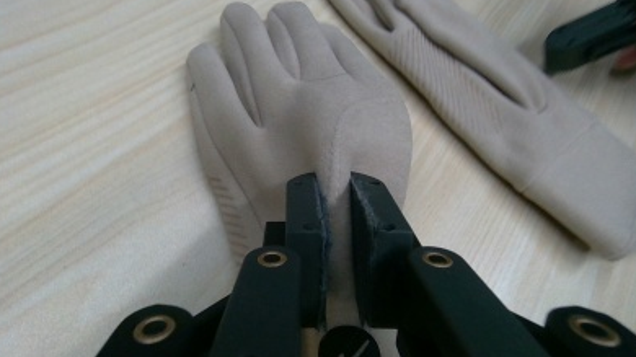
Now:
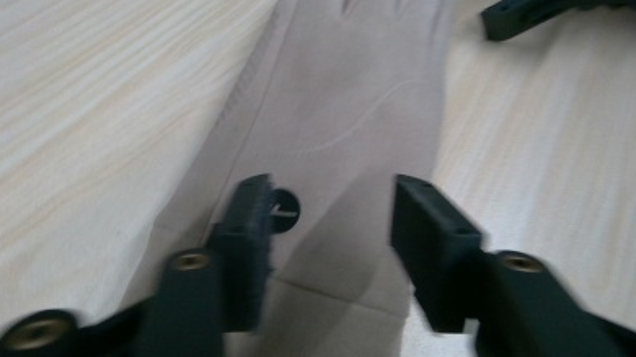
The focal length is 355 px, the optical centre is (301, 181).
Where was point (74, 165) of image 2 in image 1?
[140, 187]
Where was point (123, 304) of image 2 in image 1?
hidden
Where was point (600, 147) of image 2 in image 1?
out of view
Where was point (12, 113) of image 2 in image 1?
[81, 126]
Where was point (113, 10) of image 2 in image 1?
[186, 35]
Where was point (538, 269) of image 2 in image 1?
on the gripper
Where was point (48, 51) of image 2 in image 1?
[121, 67]
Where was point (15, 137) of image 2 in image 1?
[83, 151]
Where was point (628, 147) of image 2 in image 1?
out of view
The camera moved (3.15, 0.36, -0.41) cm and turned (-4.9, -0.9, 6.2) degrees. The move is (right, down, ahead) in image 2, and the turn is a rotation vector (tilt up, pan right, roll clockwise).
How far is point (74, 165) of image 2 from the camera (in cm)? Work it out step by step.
Same point in image 1: (140, 187)
Lens distortion: small
With the camera's turn undone = (140, 187) rotated by (4.9, 0.9, -6.2) degrees = (147, 174)
Disparity in x = 147 - 74 = 73 px
Pixels from centre = 147 - 301 = -154 px
Depth = (focal length * move right - pixels from centre * move ahead) / disparity = (355 * 3.15 - (-154) * (-0.41)) / 73 = (1118.25 - 63.14) / 73 = 1055.11 / 73 = 14.5 cm
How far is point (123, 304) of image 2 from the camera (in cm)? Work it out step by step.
Same point in image 1: hidden, so can't triangulate
Depth: about 12.3 cm
